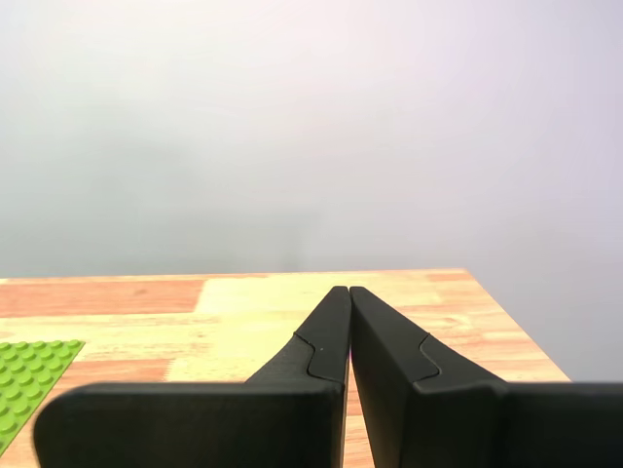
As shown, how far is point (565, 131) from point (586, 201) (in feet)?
0.737

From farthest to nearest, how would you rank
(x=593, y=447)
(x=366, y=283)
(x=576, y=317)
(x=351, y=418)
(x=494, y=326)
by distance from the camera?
(x=576, y=317), (x=366, y=283), (x=494, y=326), (x=351, y=418), (x=593, y=447)

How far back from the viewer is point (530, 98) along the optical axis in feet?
3.183

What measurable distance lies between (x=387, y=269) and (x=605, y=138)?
68.2 centimetres

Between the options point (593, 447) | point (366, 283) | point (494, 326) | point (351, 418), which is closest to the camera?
point (593, 447)

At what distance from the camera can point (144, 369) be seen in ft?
1.153

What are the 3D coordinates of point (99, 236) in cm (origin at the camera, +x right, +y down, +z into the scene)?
(-58.8, 0.7, 102.8)

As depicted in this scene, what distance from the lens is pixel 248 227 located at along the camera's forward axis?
41.51 inches

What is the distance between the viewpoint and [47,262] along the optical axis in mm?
1040

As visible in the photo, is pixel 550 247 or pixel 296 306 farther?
pixel 550 247

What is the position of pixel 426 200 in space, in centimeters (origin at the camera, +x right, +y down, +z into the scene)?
(30.0, -9.3, 105.7)

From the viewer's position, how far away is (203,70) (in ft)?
2.934

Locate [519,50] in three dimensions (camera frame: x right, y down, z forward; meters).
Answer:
(0.489, -0.447, 0.925)

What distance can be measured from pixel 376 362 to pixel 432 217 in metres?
1.050

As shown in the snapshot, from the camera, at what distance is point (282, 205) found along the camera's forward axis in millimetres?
1037

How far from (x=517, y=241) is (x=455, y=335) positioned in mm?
846

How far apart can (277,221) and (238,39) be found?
456mm

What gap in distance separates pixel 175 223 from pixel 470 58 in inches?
33.81

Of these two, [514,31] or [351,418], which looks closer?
[351,418]

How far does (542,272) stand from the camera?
3.810 ft

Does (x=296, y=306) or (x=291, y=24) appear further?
(x=291, y=24)

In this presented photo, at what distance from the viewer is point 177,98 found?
913 millimetres

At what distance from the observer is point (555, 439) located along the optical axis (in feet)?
0.120
